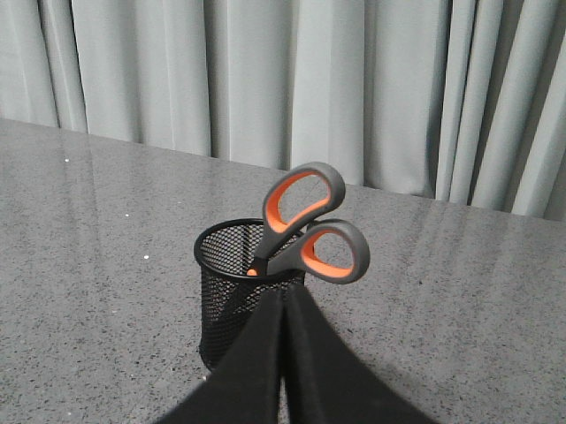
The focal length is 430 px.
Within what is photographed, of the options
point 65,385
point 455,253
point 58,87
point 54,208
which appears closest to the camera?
point 65,385

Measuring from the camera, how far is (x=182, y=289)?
1.392ft

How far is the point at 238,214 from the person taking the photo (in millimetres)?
586

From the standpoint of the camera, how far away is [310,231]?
0.853 ft

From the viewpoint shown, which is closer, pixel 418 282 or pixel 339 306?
pixel 339 306

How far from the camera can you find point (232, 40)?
70.4cm

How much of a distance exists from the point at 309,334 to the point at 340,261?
1.349 feet

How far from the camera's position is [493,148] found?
0.643 m

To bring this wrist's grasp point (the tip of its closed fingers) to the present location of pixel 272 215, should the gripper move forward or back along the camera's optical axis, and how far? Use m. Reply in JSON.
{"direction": "forward", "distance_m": 0.168}

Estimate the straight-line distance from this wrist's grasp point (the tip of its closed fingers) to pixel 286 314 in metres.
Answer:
0.021

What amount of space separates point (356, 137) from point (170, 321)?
0.454 m

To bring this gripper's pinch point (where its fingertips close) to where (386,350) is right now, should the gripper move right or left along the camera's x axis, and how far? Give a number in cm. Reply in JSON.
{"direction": "right", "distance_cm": 8.4}

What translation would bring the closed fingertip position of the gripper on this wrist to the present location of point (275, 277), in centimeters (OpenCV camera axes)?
(-0.8, 1.8, 17.1)

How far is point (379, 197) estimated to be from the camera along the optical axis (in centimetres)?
67.1

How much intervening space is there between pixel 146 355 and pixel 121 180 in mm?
383

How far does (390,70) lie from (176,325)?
50.1cm

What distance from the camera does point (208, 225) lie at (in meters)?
0.550

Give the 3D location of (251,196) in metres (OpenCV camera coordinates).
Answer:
(-0.052, -0.009, 0.643)

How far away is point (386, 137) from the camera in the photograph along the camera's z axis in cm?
72.0

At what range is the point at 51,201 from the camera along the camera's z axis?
1.908 ft

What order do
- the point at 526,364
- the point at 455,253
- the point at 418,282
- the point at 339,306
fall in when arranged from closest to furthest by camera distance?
the point at 526,364 < the point at 339,306 < the point at 418,282 < the point at 455,253

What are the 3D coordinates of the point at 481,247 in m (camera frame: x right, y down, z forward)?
(0.243, 0.056, 0.543)

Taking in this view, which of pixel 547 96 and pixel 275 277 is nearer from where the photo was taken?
pixel 275 277

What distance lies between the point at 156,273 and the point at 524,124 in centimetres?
54.1

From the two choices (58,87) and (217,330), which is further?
(58,87)

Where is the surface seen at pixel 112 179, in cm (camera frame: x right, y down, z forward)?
(-26.6, -3.5, 66.6)

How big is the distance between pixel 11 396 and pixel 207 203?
13.68 inches
